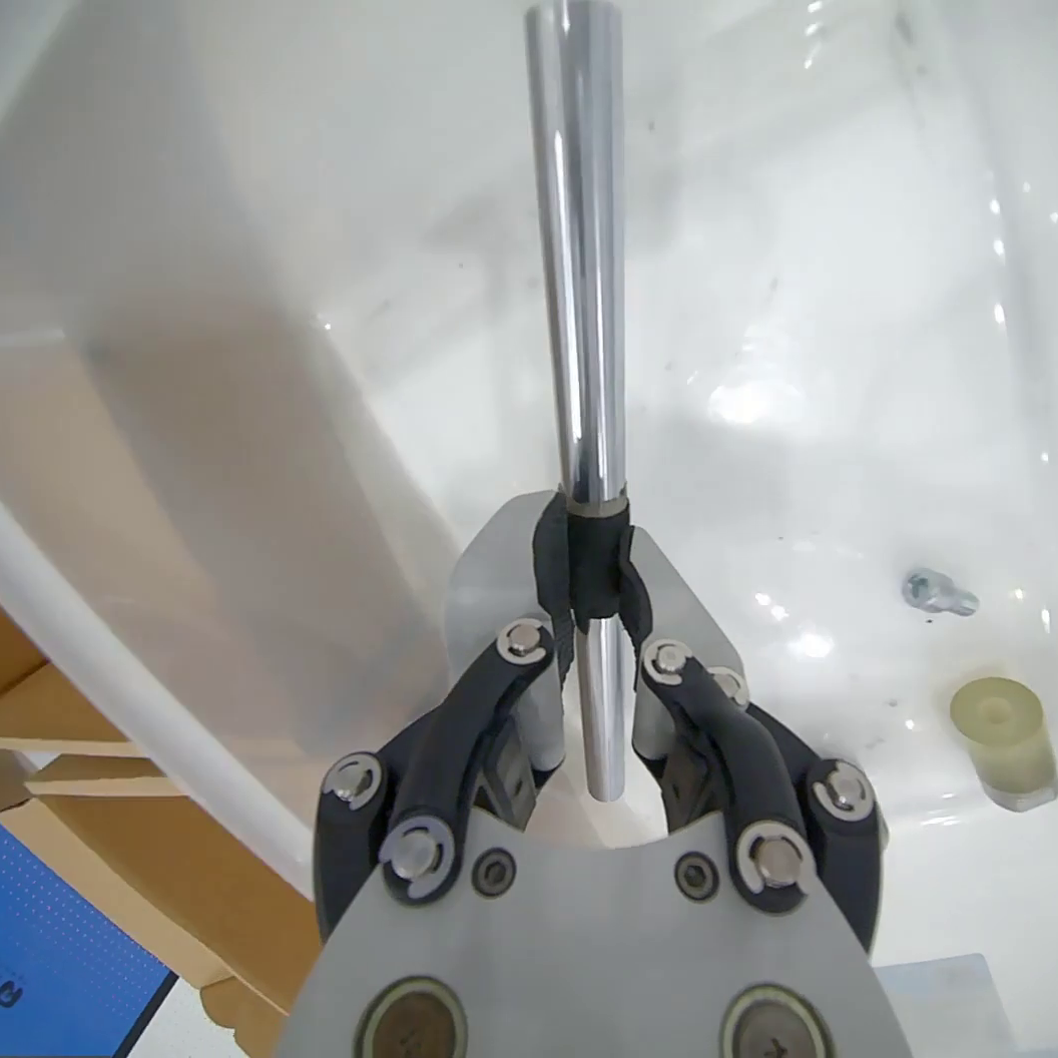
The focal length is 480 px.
estimated width of the pale yellow bushing	2.6cm
the small bolt at [941, 591] to the chrome rod at [579, 301] dist	13.7cm
